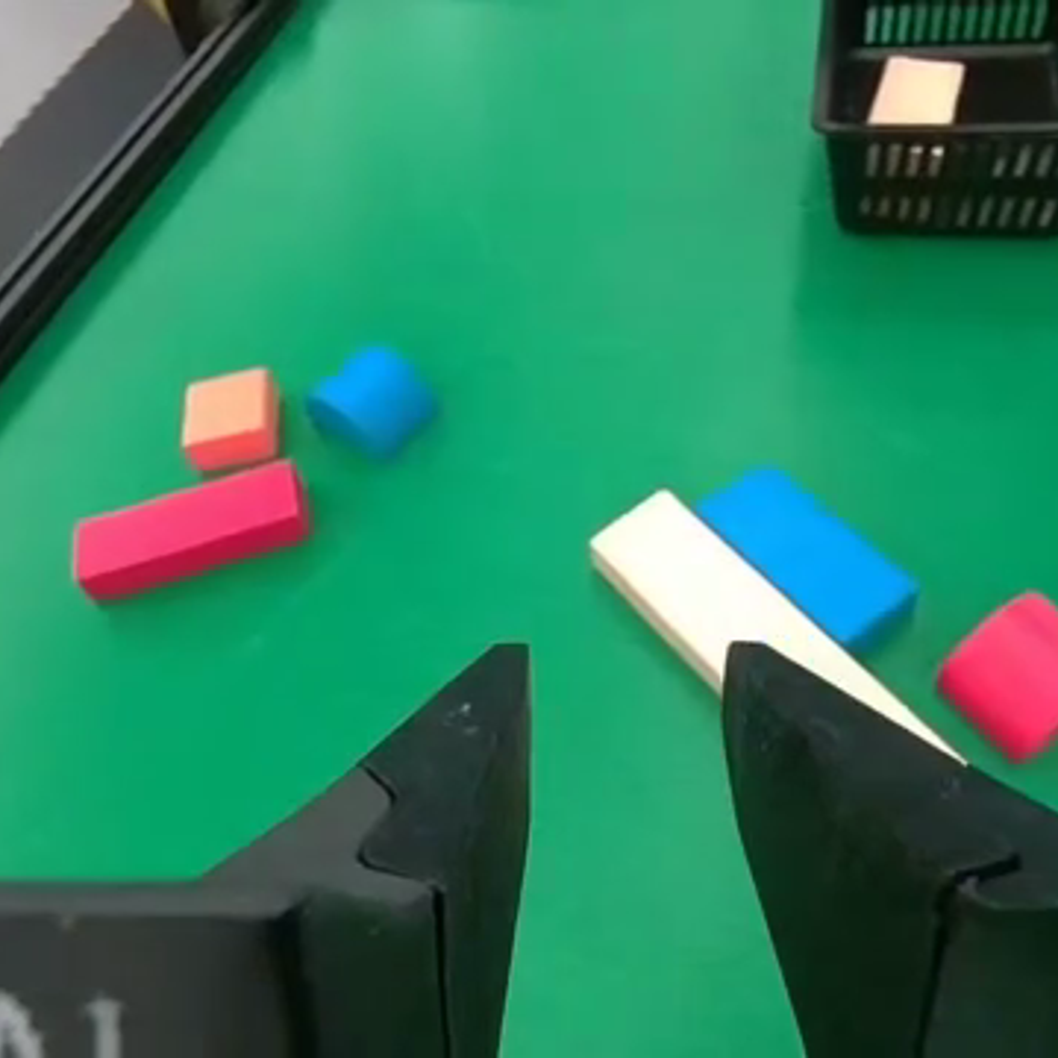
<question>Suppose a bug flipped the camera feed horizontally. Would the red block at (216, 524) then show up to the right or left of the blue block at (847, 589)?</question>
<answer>Right</answer>
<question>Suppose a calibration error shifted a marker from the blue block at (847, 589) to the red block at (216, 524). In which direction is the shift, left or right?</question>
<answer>Left</answer>
